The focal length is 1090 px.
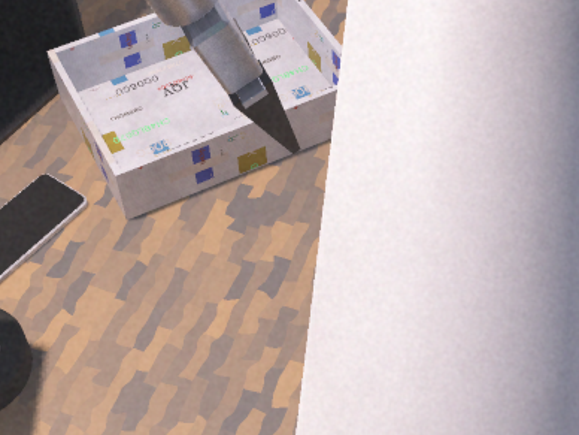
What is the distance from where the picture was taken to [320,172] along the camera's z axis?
47.77 inches

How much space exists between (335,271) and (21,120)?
3.644 feet

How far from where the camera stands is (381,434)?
0.673 ft

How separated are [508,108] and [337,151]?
0.04m

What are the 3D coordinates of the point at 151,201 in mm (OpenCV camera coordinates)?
(-149, -18, 1180)

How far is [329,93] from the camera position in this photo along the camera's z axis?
1.19 meters

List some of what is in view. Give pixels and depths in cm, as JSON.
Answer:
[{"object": "bin", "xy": [185, 102], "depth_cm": 129.4}, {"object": "phone", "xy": [21, 229], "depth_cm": 117.1}]

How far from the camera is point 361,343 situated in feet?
0.70

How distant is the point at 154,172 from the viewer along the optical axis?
1.15 meters

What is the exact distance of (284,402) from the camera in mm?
1024

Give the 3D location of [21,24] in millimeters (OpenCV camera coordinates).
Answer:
(-337, -242, 1377)

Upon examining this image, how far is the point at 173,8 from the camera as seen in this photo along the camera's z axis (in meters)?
0.68

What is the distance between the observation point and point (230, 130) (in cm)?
116.4
